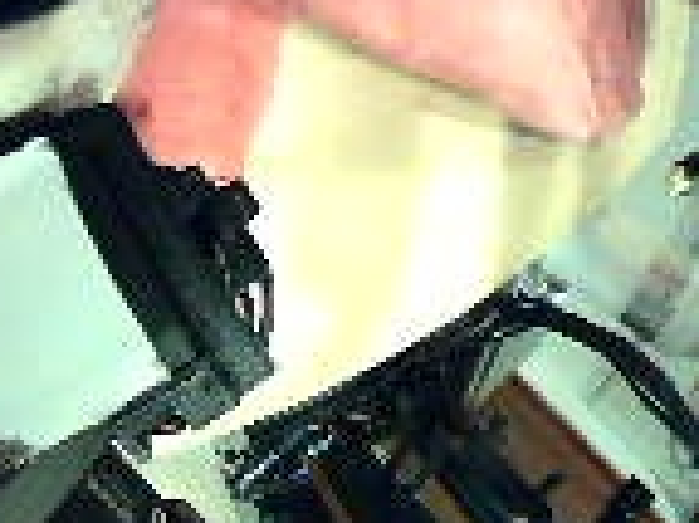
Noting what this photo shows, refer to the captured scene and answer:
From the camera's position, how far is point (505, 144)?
17.9cm

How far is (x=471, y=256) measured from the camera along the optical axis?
0.725 feet

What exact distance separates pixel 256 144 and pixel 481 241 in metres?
0.159

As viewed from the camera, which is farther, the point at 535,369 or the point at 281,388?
the point at 535,369

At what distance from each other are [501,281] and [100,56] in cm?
27.7

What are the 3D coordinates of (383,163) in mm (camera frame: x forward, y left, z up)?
(135, -13, 35)

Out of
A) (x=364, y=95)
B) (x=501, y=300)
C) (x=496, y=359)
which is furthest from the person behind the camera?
(x=496, y=359)

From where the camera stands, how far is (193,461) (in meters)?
0.203

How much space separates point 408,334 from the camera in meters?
0.230

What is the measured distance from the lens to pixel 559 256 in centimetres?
38.7

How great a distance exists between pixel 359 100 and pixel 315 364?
0.131m

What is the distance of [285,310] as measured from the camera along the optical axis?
152 mm

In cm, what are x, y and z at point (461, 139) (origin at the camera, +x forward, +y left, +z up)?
(15.5, -5.0, 4.9)

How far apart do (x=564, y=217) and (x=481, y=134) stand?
0.596ft

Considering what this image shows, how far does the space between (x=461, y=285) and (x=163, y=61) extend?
0.210 m

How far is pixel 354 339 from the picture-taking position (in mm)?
197

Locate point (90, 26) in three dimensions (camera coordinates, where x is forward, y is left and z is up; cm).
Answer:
(5.6, 5.5, 5.0)

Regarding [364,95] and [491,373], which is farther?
[491,373]

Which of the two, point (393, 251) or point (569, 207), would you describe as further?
point (569, 207)

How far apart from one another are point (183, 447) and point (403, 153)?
182mm

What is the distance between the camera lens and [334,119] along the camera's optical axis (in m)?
0.111

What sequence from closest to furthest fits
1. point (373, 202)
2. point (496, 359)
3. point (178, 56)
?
point (178, 56) < point (373, 202) < point (496, 359)

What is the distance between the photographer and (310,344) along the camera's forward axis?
17.7 cm
